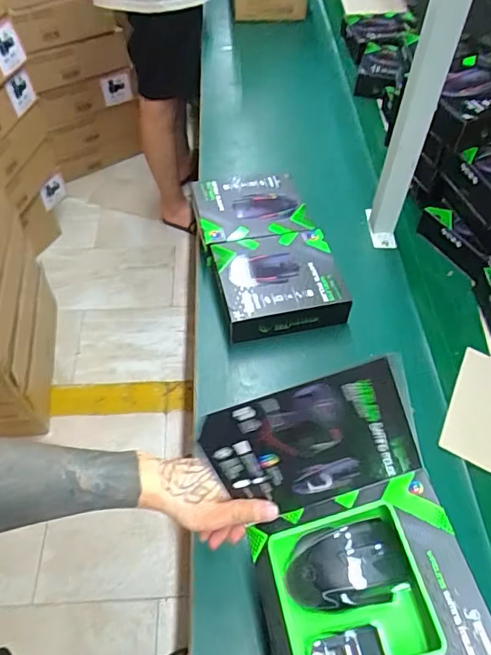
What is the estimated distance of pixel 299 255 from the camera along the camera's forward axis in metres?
0.785

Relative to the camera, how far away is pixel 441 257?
2.822 feet

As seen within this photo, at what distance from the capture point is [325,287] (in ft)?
2.464

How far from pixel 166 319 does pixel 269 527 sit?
1226 mm

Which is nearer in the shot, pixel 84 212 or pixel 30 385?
pixel 30 385

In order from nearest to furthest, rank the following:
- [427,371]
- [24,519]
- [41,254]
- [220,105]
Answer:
[24,519]
[427,371]
[220,105]
[41,254]

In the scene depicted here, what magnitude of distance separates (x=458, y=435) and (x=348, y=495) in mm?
320

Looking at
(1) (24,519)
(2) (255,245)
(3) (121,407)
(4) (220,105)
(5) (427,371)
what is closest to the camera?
(1) (24,519)

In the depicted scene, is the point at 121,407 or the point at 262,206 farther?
the point at 121,407

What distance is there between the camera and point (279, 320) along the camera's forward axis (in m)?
0.731

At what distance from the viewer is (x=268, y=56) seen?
1324 millimetres

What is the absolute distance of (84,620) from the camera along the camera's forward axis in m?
1.174

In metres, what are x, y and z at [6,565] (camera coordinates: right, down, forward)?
(-0.574, 0.571, 1.220)

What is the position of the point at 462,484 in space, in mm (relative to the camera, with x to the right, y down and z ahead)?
(269, 196, 632)

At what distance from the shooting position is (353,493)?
48.8cm

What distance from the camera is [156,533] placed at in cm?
126.9

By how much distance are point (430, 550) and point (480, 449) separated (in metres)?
0.323

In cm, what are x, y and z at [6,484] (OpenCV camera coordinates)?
(-18.7, 12.3, 39.8)

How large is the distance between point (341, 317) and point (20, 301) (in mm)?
910

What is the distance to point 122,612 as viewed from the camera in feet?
3.879

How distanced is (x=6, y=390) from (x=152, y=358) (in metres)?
0.500

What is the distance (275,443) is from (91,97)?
5.915 ft

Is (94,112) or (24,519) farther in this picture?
(94,112)
